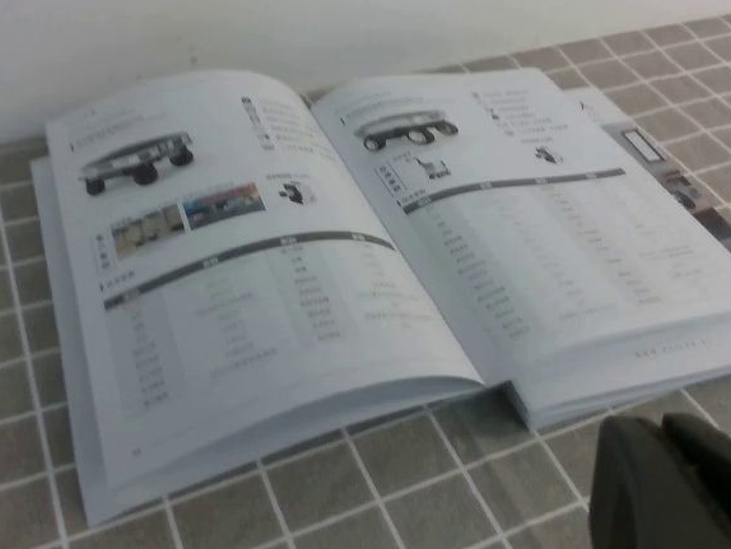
- Tell me the distance from the viewpoint to pixel <697, 463>.
- It's about 9.4 cm away.
- In this image, which is closer: pixel <623, 247> or pixel <159, 475>?
- Pixel <159, 475> is closer.
- Compute the depth of pixel <428, 159> in camera coordinates.
- That's 55.7 cm.
- Along the viewing direction, how far away is pixel <674, 471>?
- 9.1 cm.
